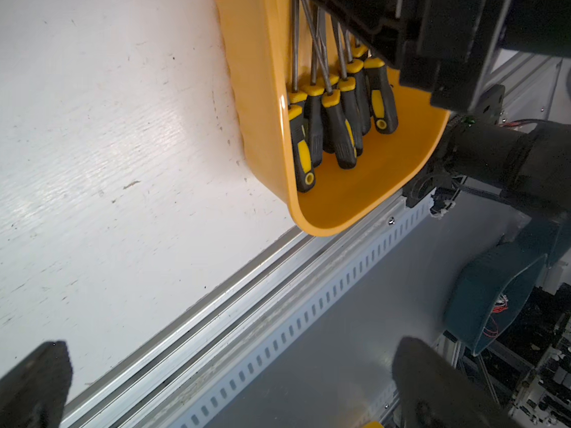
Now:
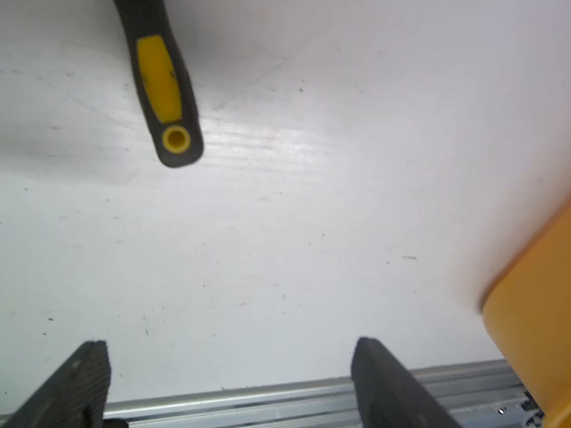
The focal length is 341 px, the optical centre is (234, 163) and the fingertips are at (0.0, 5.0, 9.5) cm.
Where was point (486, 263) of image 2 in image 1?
[212, 121]
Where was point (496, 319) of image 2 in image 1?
[254, 162]
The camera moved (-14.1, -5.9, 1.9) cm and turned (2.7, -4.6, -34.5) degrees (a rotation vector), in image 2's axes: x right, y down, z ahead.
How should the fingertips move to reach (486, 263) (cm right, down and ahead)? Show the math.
Match in image 1: (212, 121)
Lens distortion: small
Without the rotation = (212, 121) rotated by (-2.7, 4.6, 34.5) degrees = (261, 139)
Shift in x = 261 - 486 = -225 px
Pixels from centre = 261 - 234 = 27 px
Depth = (focal length × move right - pixels from centre × move ahead) / shift = (341 × (-14.1) - 27 × 1.9) / (-225) = (-4808.1 - 51.3) / (-225) = -4859.4 / (-225) = 21.6 cm
Right of the camera ≈ 16.0 cm
Down from the camera ≈ 6.0 cm
Offset = (right, down, depth) - fingertips = (16.0, 6.0, 21.6) - (0.0, 5.0, 9.5) = (16.0, 1.0, 12.1) cm
Between the fingers? no
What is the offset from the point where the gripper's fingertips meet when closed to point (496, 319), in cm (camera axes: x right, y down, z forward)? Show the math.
Match in image 1: (254, 162)
Lens distortion: small
Without the rotation = (254, 162) rotated by (-2.7, 4.6, 34.5) degrees = (272, 197)
Shift in x = 272 - 496 = -224 px
Pixels from centre = 272 - 234 = 38 px
Depth = (focal length × move right - pixels from centre × move ahead) / shift = (341 × (-14.1) - 38 × 1.9) / (-224) = (-4808.1 - 72.2) / (-224) = -4880.3 / (-224) = 21.8 cm
Right of the camera ≈ 16.8 cm
Down from the camera ≈ 9.4 cm
Offset = (right, down, depth) - fingertips = (16.8, 9.4, 21.8) - (0.0, 5.0, 9.5) = (16.8, 4.4, 12.3) cm
Between the fingers? no
